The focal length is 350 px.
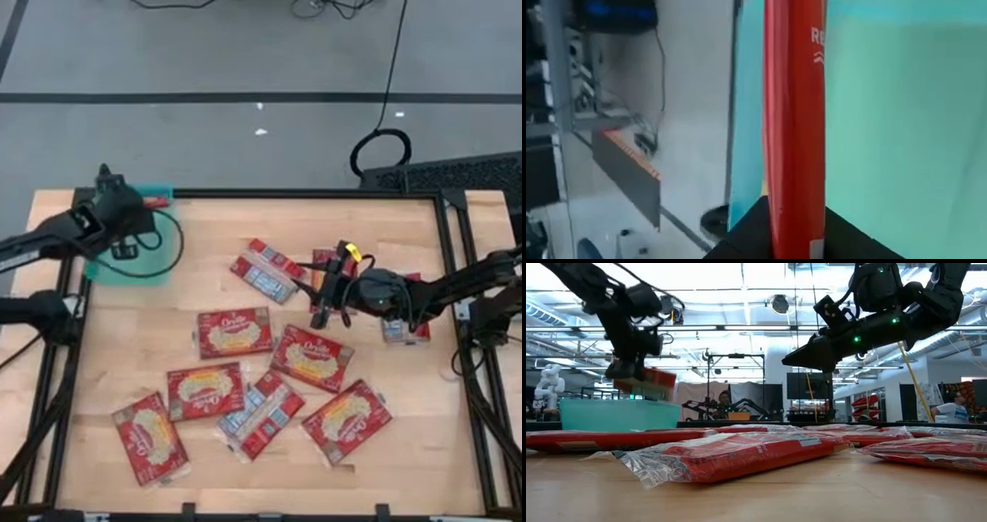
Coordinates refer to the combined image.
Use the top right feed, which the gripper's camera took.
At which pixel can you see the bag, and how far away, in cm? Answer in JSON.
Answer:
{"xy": [795, 210], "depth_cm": 6.6}

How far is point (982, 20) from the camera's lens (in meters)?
0.172

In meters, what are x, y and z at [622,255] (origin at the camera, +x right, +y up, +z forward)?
(-1.207, -1.134, 3.075)

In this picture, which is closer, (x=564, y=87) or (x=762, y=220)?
(x=762, y=220)

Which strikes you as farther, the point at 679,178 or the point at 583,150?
the point at 583,150

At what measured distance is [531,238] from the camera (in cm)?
531.5

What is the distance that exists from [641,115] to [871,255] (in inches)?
101.16

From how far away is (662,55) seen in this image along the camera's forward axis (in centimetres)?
213.9

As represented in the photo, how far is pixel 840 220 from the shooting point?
8.2cm

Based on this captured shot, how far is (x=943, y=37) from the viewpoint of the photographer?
18.7cm

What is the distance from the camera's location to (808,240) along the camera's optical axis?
6.6 cm

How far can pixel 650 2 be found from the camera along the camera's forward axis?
2.059 meters

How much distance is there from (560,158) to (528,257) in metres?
1.998

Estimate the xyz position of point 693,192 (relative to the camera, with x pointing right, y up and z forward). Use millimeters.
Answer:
(-380, -379, 2073)

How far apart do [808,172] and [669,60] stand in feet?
6.946

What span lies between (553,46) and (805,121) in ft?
7.687

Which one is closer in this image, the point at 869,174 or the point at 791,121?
the point at 791,121

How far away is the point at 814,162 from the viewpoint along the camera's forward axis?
6.8 cm
